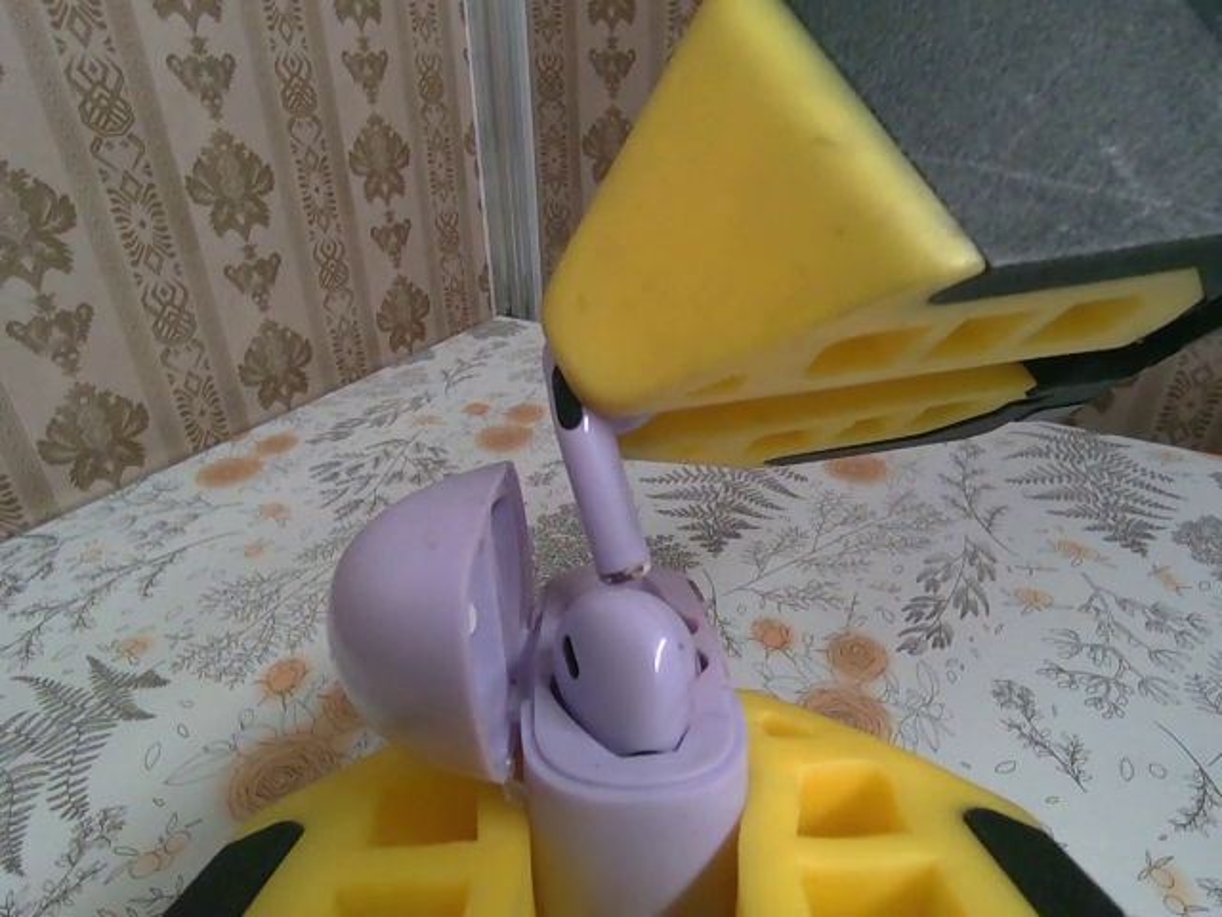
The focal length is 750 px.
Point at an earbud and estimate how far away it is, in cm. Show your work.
Position in the image: (625, 663)
Edge pixels: (612, 752), (634, 589)
Size in pixels = √((634 - 612)² + (752 - 589)²) = 164 px
Real size ≈ 1.4 cm
Distance from the camera = focal length × real size / size in pixels = 750 × 1.4 / 164 = 6.4 cm
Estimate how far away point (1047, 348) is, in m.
0.08
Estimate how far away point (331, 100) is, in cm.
57.9
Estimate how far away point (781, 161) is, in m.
0.06
